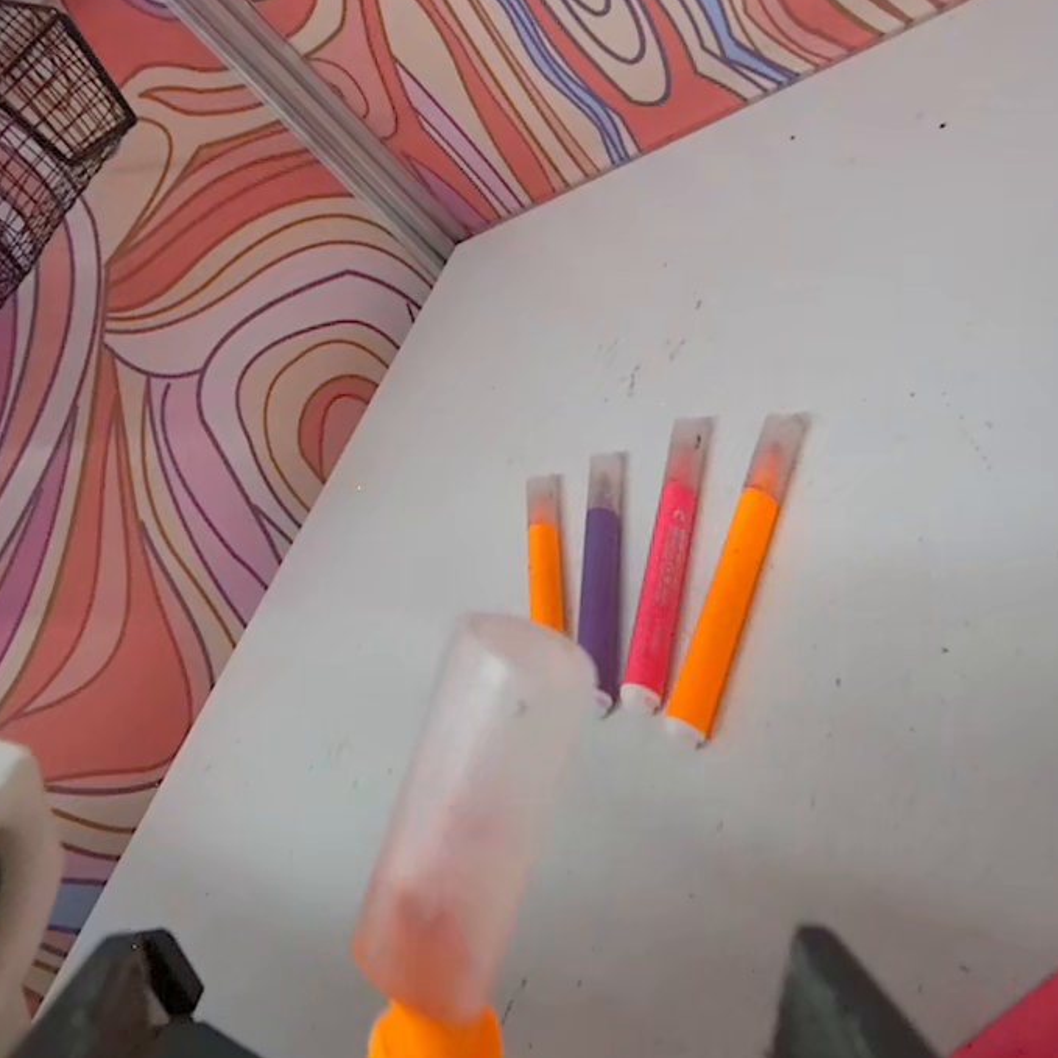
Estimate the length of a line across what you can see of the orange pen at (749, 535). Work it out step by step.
Actual size ≈ 13.4 cm
Edges: (682, 737), (790, 415)
Apparent size = √((790 - 682)² + (737 - 415)²) = 340 px
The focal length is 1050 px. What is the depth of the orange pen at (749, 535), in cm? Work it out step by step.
Distance = focal length × actual size / apparent size = 1050 × 13.4 / 340 = 41.4 cm
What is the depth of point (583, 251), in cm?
69.9
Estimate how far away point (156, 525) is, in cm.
76.8
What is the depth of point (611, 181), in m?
0.734
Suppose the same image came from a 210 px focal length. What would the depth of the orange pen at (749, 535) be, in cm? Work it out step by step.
Distance = focal length × actual size / apparent size = 210 × 13.4 / 340 = 8.3 cm
